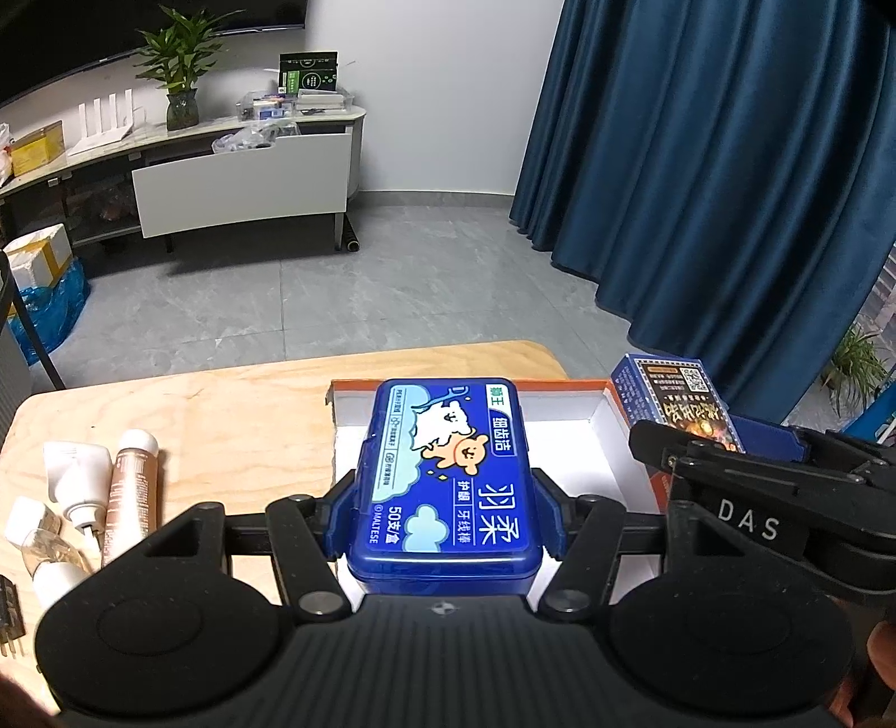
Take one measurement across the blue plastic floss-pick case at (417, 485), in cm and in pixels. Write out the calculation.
True size ≈ 5.7 cm
Edges: (354, 485), (532, 487)
Size in the image = √((532 - 354)² + (487 - 485)²) = 178 px
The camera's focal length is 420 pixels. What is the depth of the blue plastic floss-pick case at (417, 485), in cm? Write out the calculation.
Distance from the camera = focal length · true size / size in the image = 420 · 5.7 / 178 = 13.4 cm
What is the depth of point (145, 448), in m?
0.243
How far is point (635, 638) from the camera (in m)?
0.047
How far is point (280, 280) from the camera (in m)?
1.131
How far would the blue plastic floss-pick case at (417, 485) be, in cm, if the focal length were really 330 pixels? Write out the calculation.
Distance from the camera = focal length · true size / size in the image = 330 · 5.7 / 178 = 10.6 cm
